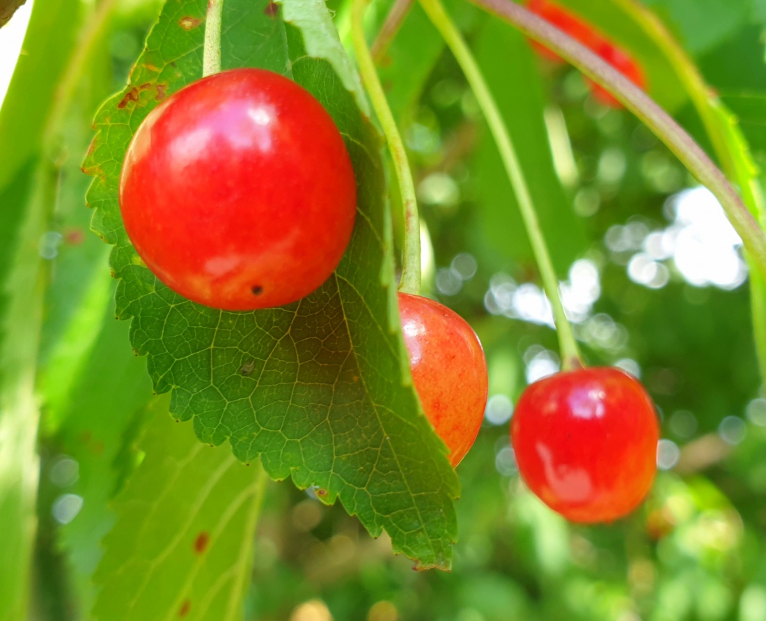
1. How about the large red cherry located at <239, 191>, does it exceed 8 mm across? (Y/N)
Y.
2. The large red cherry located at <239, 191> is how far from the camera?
It's roughly 3.7 in from the lens.
